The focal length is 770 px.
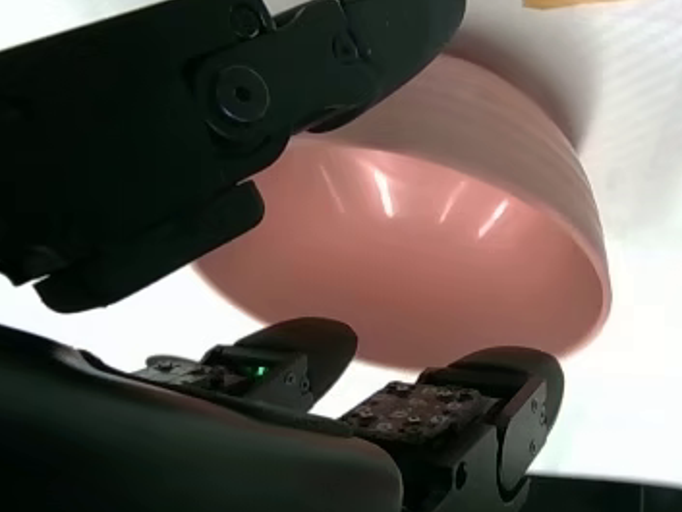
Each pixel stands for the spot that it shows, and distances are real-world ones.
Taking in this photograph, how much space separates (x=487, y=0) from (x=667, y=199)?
0.301 feet

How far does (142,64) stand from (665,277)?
9.16 inches

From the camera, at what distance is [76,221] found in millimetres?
82

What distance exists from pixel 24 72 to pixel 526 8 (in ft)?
0.474

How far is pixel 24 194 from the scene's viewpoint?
0.079 metres

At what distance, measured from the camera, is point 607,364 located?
0.337 meters

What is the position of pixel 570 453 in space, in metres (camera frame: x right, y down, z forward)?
(0.138, 0.118, 0.442)

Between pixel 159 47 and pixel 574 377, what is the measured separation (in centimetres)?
31.0

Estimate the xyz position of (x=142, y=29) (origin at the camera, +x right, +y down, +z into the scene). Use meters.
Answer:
(-0.021, -0.024, 0.086)

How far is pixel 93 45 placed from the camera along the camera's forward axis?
0.082 m

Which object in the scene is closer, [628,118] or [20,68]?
[20,68]

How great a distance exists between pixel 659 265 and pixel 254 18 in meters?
0.212

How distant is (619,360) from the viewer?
330mm

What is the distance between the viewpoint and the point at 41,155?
7.9 cm

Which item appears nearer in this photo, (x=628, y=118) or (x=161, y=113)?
(x=161, y=113)

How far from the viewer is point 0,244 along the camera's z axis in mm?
77

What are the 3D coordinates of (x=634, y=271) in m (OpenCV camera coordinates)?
(0.108, 0.006, 0.272)

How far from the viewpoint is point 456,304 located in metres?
0.258

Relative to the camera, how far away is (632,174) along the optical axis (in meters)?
0.230
